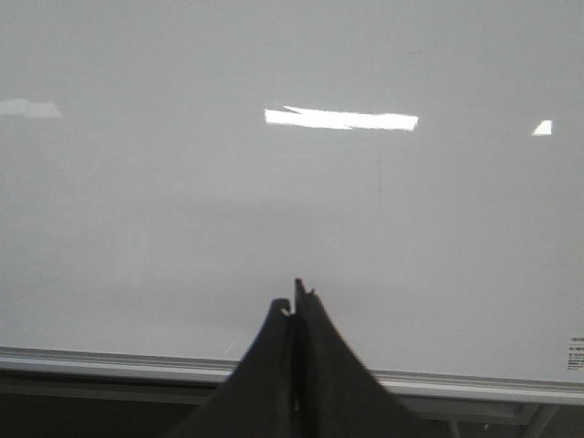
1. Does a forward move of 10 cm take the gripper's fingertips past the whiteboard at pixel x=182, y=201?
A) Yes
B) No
B
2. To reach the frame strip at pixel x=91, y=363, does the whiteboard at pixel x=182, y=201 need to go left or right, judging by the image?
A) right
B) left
B
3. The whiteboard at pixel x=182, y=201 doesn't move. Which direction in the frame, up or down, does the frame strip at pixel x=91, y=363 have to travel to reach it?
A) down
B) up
B
